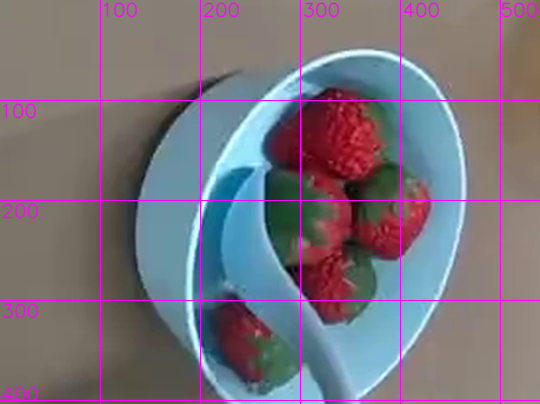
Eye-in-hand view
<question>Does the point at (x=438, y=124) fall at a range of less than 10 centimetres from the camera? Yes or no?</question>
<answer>no</answer>
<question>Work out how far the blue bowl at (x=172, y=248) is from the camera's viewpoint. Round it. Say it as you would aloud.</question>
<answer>twenty-one centimetres</answer>
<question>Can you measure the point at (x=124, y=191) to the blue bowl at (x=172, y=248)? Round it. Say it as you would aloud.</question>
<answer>four centimetres</answer>
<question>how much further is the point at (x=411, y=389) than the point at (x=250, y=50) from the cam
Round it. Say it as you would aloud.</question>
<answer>ten centimetres</answer>
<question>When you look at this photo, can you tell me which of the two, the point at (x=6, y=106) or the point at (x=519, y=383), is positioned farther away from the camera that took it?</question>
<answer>the point at (x=519, y=383)</answer>
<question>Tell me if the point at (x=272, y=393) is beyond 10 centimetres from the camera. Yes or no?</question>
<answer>yes</answer>
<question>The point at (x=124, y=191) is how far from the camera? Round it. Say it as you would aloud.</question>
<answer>twenty-four centimetres</answer>
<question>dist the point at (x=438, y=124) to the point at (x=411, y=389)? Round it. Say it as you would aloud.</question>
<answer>fifteen centimetres</answer>
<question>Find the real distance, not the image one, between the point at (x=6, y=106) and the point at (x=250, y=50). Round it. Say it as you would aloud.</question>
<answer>eight centimetres</answer>
